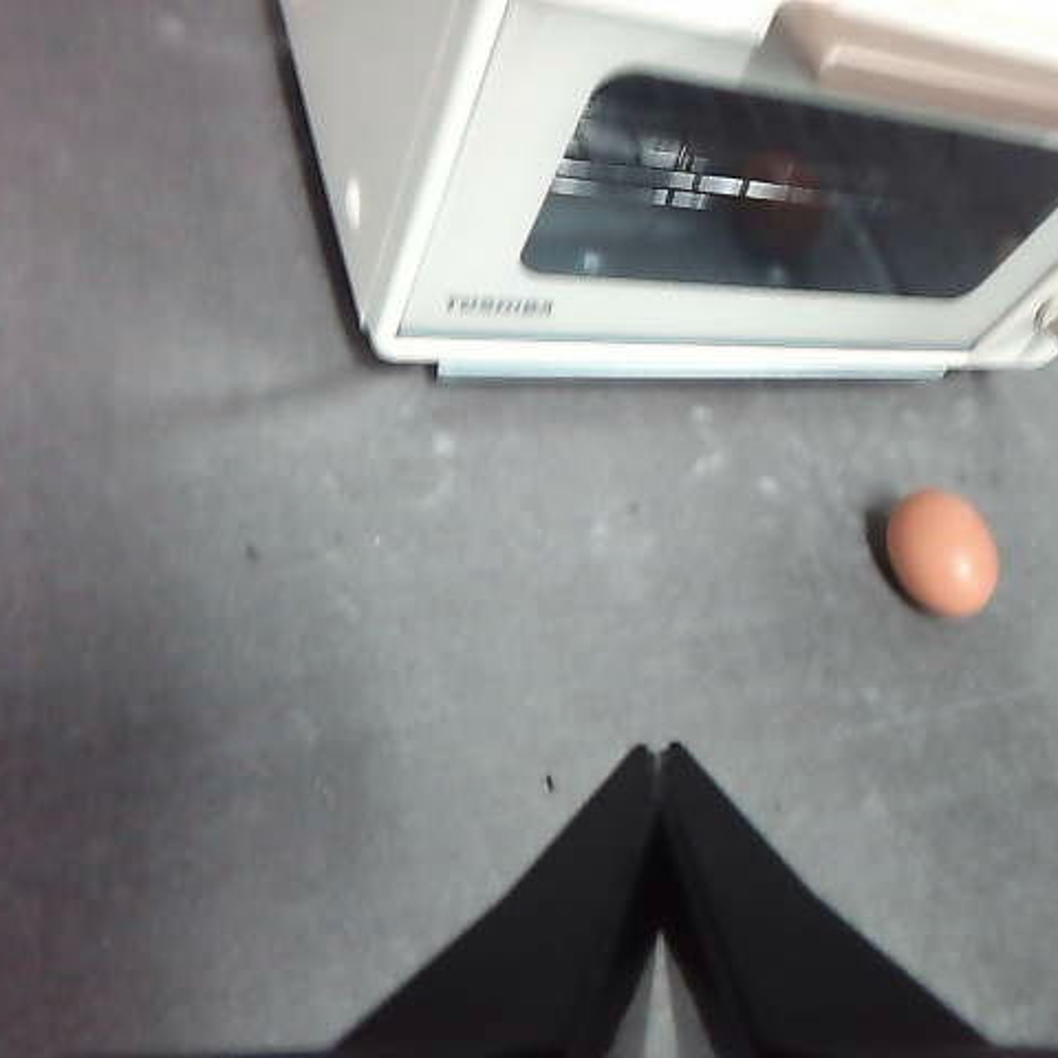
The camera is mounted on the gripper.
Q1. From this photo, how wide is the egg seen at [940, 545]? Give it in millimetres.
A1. 45mm.

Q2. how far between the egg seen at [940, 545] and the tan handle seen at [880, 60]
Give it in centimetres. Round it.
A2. 22cm.

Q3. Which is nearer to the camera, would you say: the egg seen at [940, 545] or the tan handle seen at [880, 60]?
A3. The tan handle.

